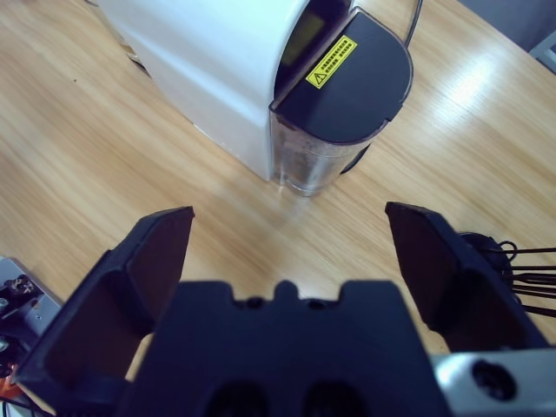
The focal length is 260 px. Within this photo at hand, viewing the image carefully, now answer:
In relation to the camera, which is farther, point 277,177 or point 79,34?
point 79,34

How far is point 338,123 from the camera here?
17.3 cm

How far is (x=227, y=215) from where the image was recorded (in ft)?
1.081

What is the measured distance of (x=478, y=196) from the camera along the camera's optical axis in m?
0.350

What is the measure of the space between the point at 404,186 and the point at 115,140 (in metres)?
0.385

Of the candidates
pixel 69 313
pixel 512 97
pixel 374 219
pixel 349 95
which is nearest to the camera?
pixel 69 313

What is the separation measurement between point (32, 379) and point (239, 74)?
17.3 cm

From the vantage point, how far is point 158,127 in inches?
13.36

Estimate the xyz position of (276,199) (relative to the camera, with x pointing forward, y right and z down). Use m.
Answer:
(0.335, -0.011, -0.028)

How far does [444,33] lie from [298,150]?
1.194ft

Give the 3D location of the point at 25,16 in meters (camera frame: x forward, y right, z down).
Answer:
(0.351, -0.385, -0.305)

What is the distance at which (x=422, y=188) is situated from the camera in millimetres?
347

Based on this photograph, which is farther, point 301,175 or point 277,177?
point 277,177

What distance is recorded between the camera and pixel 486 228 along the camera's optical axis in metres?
0.345

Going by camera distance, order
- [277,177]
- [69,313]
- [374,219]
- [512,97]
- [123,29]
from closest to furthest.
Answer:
[69,313] < [123,29] < [277,177] < [374,219] < [512,97]

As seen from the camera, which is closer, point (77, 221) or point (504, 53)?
point (77, 221)

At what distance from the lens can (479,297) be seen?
71 millimetres

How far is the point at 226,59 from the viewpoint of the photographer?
0.163 metres

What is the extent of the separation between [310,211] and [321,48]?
0.190m

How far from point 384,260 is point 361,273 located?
34 millimetres

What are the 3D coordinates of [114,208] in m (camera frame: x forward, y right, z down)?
(0.323, -0.214, -0.016)

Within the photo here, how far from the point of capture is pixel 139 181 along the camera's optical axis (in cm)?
32.9

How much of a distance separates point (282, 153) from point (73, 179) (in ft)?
0.930
